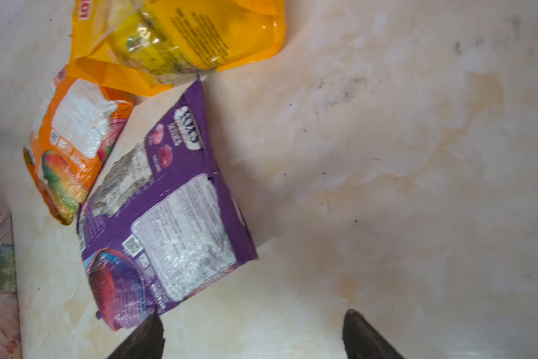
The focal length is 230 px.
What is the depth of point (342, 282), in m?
0.126
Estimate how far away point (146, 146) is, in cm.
17.2
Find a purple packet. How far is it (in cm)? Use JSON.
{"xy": [164, 234], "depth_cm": 14.9}
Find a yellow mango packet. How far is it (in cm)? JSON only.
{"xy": [142, 44], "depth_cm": 15.2}
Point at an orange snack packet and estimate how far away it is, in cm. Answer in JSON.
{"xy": [85, 112], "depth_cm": 21.6}
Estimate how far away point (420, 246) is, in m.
0.113
